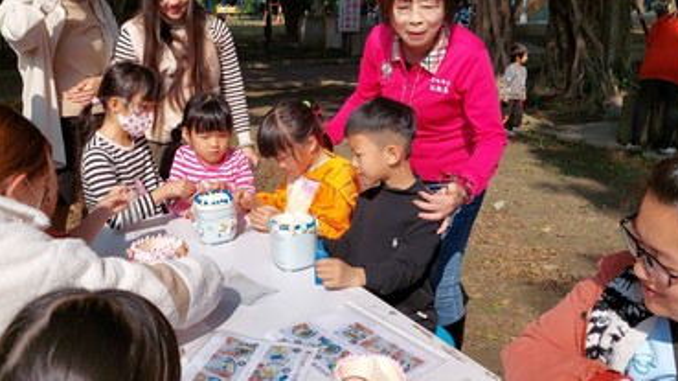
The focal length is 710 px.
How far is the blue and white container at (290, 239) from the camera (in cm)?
201.8
